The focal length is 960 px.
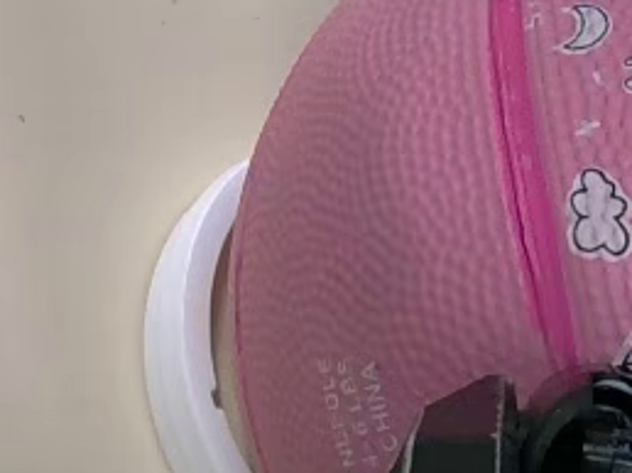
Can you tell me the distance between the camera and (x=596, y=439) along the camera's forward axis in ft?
0.27

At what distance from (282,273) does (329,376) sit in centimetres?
1.8

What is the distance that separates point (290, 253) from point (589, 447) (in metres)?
0.06

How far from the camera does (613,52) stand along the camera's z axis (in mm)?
113

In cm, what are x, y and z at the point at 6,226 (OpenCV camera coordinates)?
(-6.9, -0.1, 23.3)

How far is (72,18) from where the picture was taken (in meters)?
0.27

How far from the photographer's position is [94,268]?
244 millimetres

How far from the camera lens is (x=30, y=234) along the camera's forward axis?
0.775 ft

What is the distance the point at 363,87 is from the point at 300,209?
19 mm

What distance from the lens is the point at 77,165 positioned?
0.830 feet

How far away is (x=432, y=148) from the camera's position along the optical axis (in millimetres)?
117

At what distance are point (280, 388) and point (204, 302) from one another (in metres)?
0.12

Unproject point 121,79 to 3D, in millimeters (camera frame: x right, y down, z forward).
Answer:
(-50, -41, 274)

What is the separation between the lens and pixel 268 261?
0.14 m

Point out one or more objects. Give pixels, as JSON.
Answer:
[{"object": "white ring stand", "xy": [189, 376]}]
